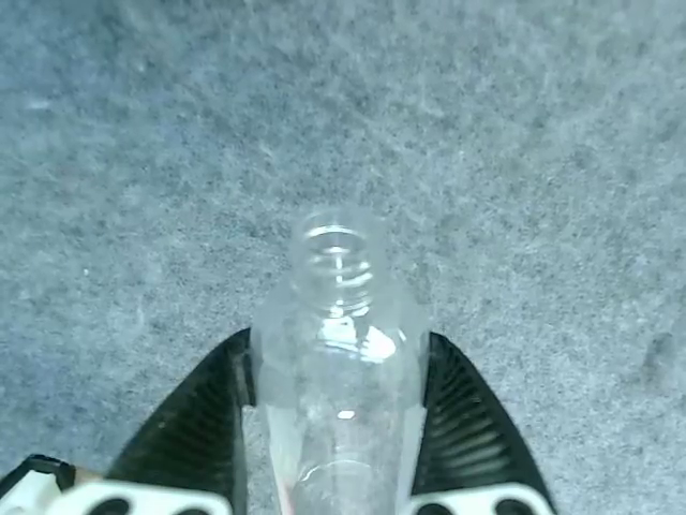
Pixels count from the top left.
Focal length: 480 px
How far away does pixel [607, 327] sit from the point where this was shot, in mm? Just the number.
195
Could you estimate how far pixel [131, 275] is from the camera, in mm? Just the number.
172
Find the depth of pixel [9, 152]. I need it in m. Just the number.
0.157
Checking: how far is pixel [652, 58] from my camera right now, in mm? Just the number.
165
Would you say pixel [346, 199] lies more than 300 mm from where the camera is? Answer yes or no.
No.
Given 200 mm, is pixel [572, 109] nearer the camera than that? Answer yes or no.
Yes.
